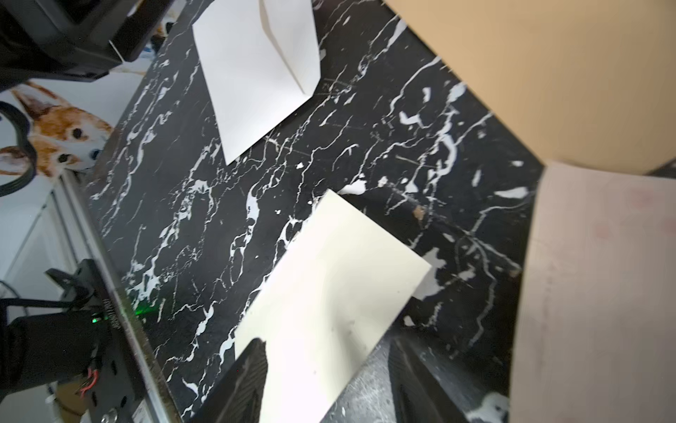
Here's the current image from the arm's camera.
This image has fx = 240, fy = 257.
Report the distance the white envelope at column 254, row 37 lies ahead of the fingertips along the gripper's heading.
Around 10.3 inches to go.
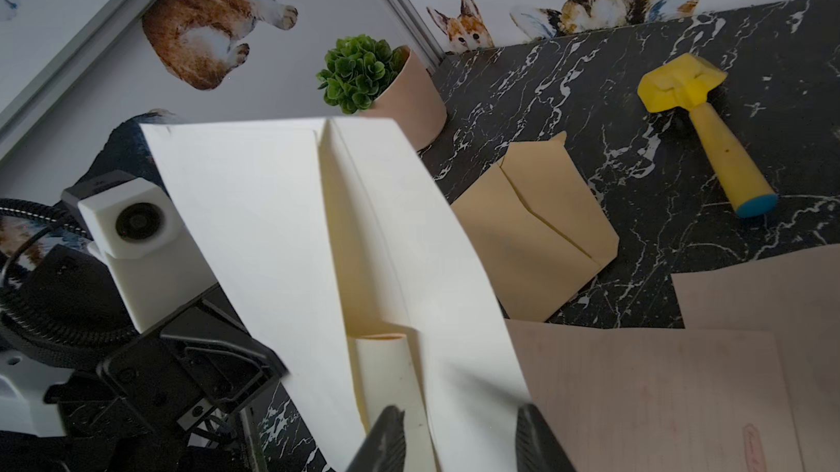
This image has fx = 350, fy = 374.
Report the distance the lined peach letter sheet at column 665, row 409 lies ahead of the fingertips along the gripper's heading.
Around 3.8 inches to go.
